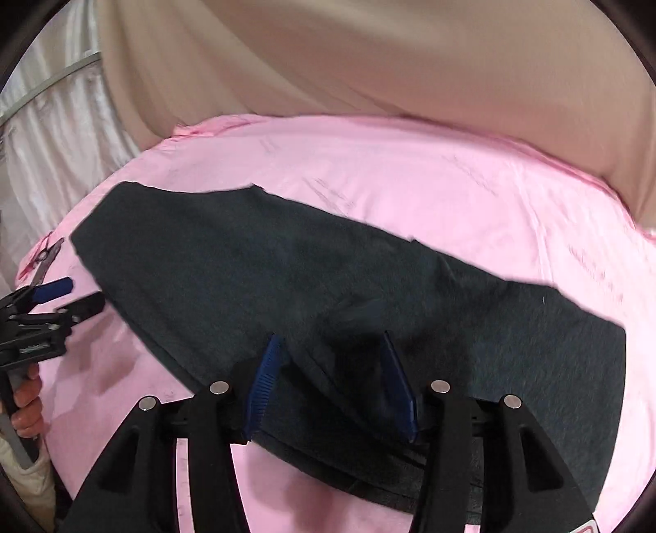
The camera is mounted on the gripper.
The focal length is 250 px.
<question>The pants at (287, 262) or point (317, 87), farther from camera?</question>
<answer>point (317, 87)</answer>
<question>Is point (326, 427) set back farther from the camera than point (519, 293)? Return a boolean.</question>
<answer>False</answer>
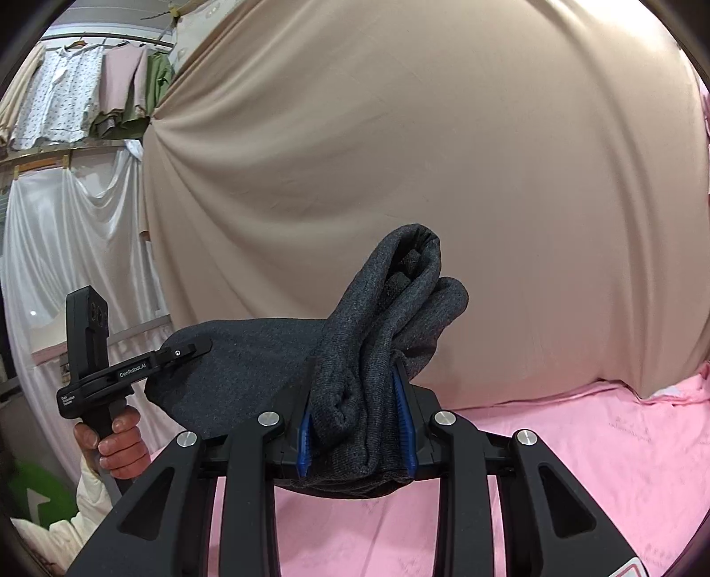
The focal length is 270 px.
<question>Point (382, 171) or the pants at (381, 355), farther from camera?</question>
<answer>point (382, 171)</answer>
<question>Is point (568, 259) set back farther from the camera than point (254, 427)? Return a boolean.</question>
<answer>True</answer>
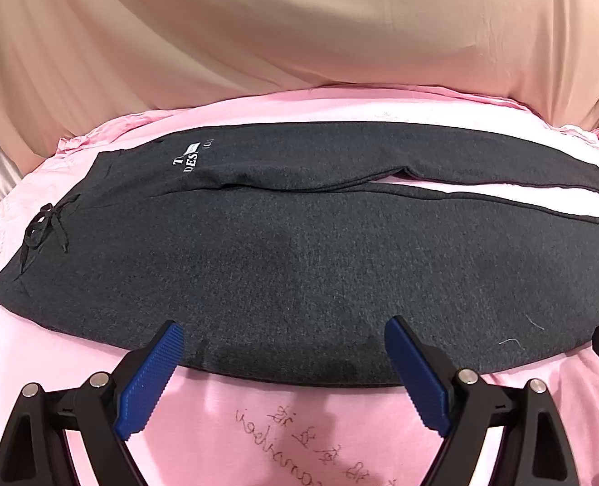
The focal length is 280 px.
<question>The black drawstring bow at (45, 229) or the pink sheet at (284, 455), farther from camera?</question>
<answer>black drawstring bow</answer>
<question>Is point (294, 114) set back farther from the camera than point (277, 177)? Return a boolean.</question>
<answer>True</answer>
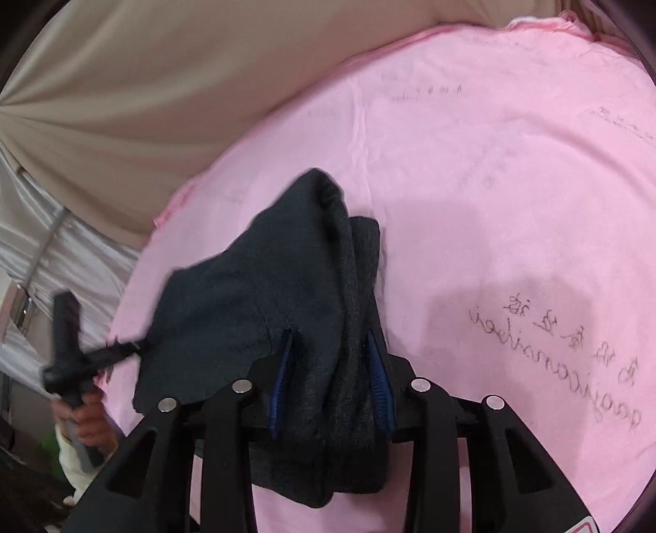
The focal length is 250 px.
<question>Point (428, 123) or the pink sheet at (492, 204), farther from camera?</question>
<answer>point (428, 123)</answer>
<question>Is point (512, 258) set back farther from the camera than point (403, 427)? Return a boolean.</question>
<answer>True</answer>
